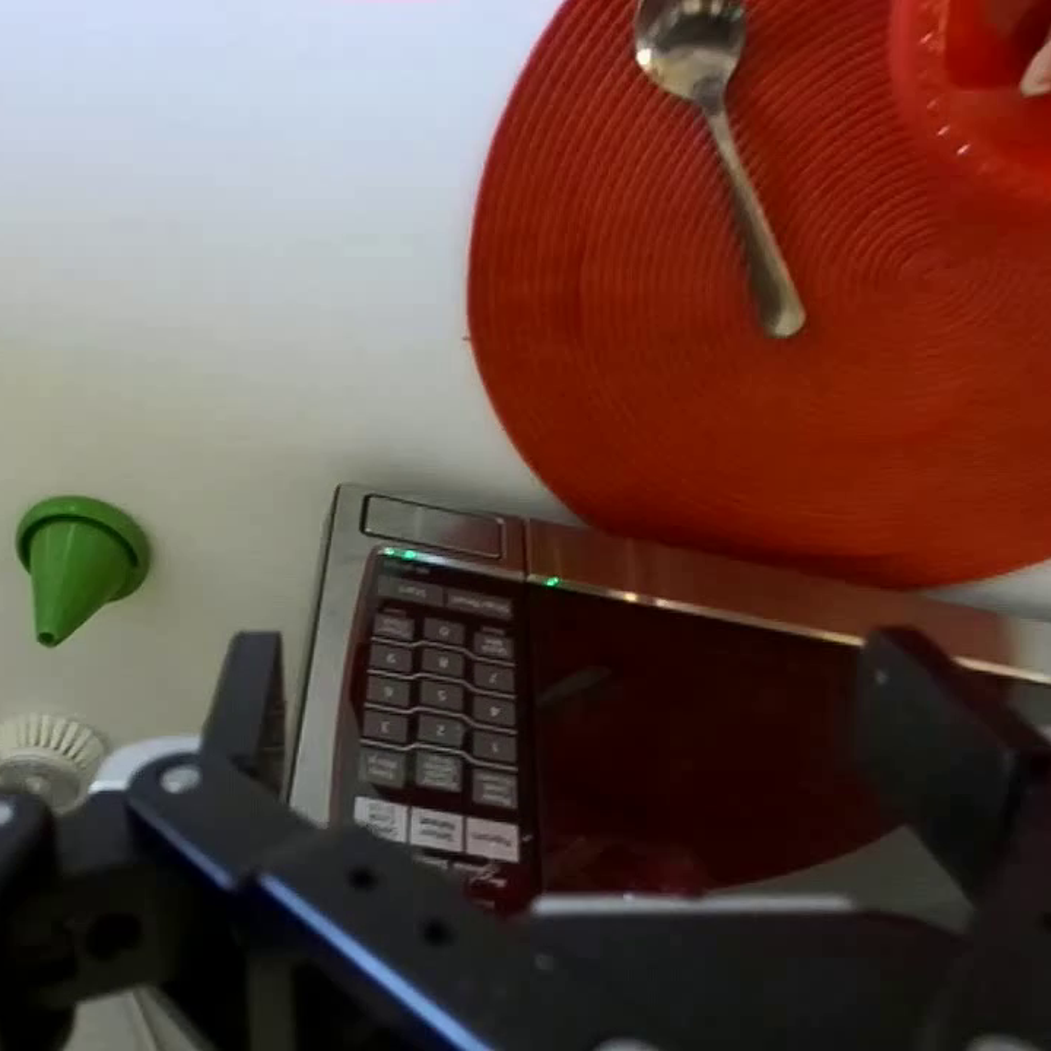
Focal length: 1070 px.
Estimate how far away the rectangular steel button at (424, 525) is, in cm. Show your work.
Actual size ≈ 6.6 cm
Edge pixels: (362, 514), (505, 541)
Size in the image = √((505 - 362)² + (541 - 514)²) = 146 px
Depth = focal length × actual size / size in the image = 1070 × 6.6 / 146 = 48.4 cm
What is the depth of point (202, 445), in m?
0.519
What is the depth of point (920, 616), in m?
0.505
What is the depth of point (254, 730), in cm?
12.8
